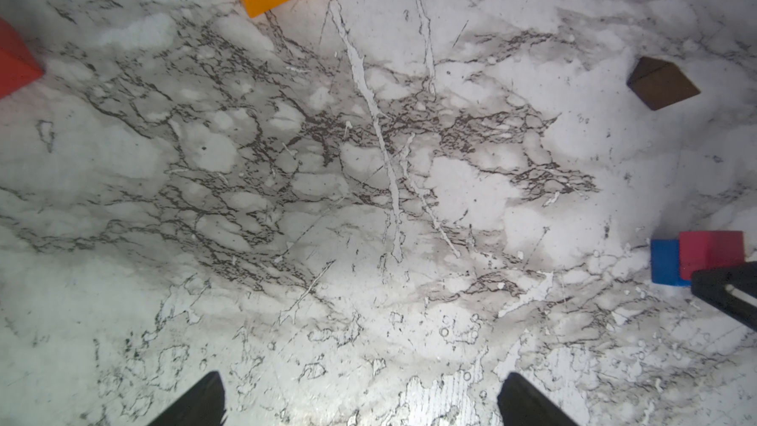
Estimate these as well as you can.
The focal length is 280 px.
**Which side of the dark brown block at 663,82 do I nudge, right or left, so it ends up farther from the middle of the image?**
left

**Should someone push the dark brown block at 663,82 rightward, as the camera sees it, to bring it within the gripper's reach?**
no

